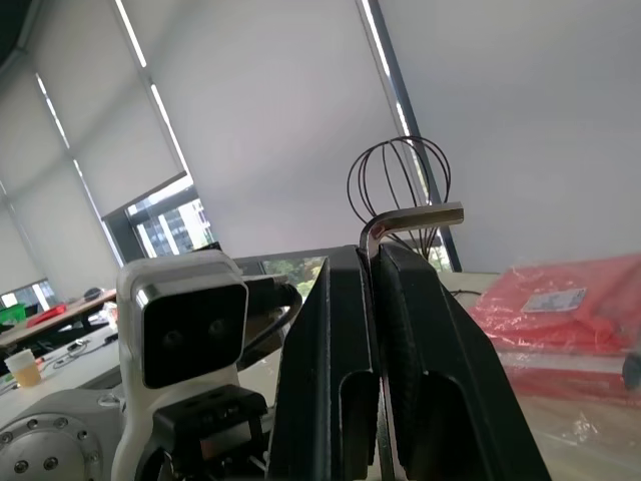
1. Which is more close to camera, the spot at pixel 617,98 or the spot at pixel 572,354?
The spot at pixel 572,354.
2. Out of the spot at pixel 394,152 and the spot at pixel 612,110, which is closer in?
The spot at pixel 612,110.
3. The spot at pixel 219,374 is how far from the camera?
~16.8 cm.
4. What's farther from the viewpoint: the spot at pixel 330,63 or the spot at pixel 598,283?
The spot at pixel 330,63.
